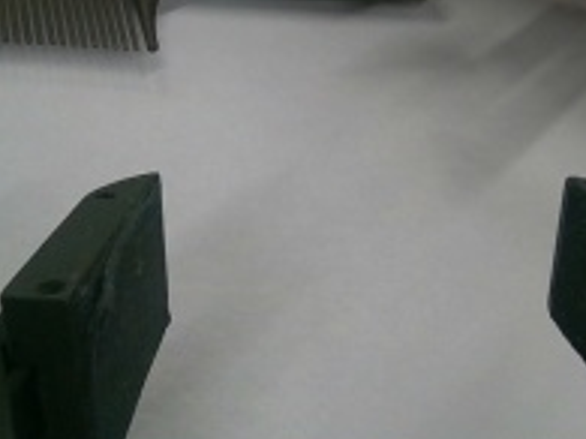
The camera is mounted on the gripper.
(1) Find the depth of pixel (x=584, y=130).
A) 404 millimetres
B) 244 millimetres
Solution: B
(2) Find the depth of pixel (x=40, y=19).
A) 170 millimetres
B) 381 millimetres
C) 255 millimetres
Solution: A
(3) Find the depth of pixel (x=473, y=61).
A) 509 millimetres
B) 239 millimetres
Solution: B
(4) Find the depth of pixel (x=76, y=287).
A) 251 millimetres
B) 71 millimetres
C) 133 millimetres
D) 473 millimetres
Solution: B
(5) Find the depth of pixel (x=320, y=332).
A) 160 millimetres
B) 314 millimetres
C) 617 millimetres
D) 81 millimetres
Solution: A
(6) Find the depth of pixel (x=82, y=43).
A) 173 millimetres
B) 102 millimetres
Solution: A
